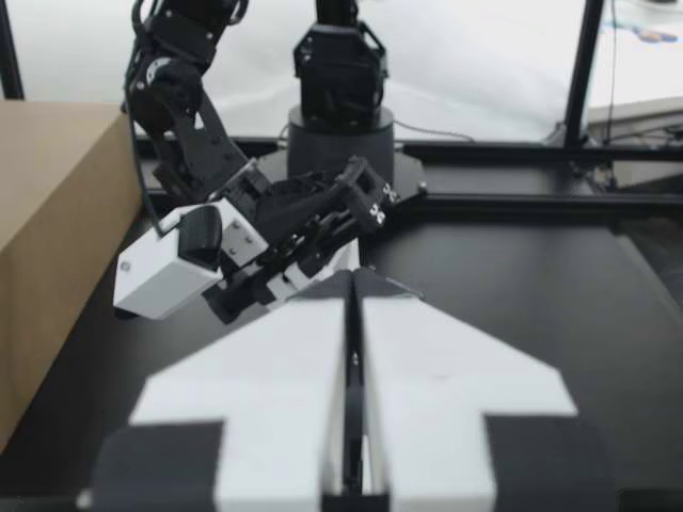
**box visible? Answer yes or no.**
yes

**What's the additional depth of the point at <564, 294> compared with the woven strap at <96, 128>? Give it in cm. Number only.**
not in the image

